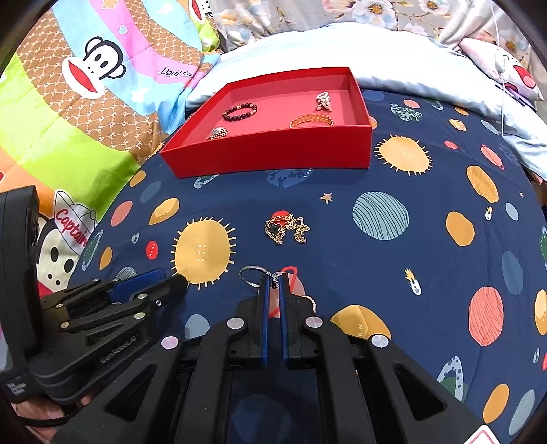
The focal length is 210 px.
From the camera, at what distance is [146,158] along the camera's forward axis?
1.197 feet

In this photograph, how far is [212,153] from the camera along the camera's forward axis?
0.697 ft

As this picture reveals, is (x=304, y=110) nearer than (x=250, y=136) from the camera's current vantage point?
No

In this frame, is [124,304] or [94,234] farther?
[94,234]

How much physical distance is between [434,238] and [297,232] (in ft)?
0.387

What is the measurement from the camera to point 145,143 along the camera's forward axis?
35.3 centimetres

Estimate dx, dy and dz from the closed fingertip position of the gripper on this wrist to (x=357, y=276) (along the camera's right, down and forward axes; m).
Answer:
(0.058, -0.003, 0.012)

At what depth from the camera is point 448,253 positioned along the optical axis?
127mm

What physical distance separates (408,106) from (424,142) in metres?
0.114

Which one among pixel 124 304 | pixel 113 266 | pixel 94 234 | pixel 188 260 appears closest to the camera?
pixel 124 304

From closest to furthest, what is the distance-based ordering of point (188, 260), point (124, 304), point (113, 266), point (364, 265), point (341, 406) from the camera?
point (341, 406)
point (124, 304)
point (364, 265)
point (188, 260)
point (113, 266)

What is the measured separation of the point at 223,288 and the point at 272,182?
0.111 meters

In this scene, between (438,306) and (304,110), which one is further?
(304,110)

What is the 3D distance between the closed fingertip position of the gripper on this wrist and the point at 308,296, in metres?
0.027

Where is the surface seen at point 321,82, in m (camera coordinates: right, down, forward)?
(0.086, -0.267, 0.311)

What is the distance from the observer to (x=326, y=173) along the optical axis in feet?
0.650

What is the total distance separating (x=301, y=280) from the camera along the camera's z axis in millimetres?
150

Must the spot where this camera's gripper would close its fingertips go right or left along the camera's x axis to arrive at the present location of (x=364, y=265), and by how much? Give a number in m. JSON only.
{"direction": "right", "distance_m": 0.065}

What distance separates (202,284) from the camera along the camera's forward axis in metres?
0.167

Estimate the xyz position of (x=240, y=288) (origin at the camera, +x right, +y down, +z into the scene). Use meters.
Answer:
(-0.027, 0.045, 0.158)

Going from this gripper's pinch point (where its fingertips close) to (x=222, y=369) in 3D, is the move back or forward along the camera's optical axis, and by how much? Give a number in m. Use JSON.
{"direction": "back", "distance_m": 0.075}

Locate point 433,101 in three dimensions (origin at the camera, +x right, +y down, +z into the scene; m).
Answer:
(0.297, -0.239, 0.256)

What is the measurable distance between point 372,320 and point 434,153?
20.4cm

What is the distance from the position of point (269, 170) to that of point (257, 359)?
0.627 ft

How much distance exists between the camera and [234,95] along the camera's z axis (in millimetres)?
362

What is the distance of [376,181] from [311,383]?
0.581ft

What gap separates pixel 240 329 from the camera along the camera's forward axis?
7.4 centimetres
